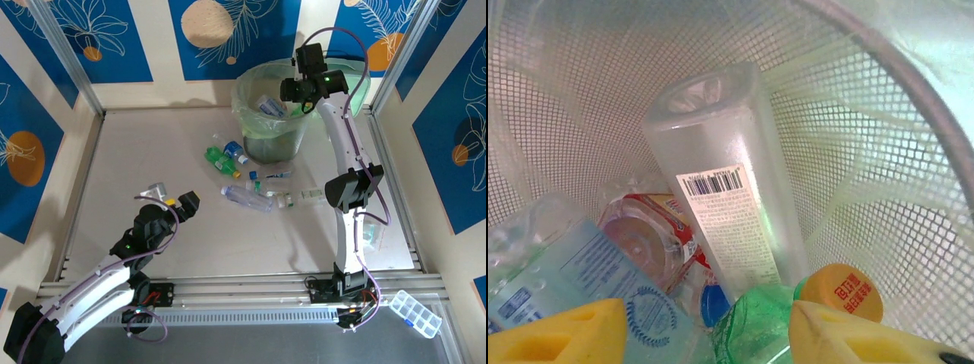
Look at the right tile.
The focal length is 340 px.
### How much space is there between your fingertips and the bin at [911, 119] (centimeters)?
Estimated at 9.8 centimeters.

